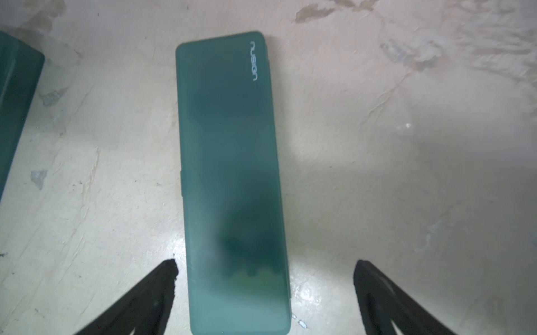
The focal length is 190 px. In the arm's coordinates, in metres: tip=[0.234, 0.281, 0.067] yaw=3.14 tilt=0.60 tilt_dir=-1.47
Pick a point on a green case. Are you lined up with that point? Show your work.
Green case: pixel (237, 272)
Going straight down, the gripper lands at: (270, 252)
Error right in the image ≈ -0.022 m
Error up in the image ≈ -0.013 m
Image right, in the arm's axes = (cos(yaw), sin(yaw)) = (cos(3.14), sin(3.14)) = (-1.000, 0.002)
Image up, in the arm's axes = (-sin(yaw), cos(yaw)) = (-0.002, -1.000)
Move = error right × image right + error up × image up = -0.022 × (-1.000, 0.002) + (-0.013) × (-0.002, -1.000) = (0.022, 0.013) m
Goal = tip + move = (0.234, 0.281) + (0.022, 0.013) = (0.256, 0.294) m
Distance to move = √(0.022² + 0.013²) = 0.026 m
Lined up (within 0.02 m)? 0.026 ≥ 0.02, so no
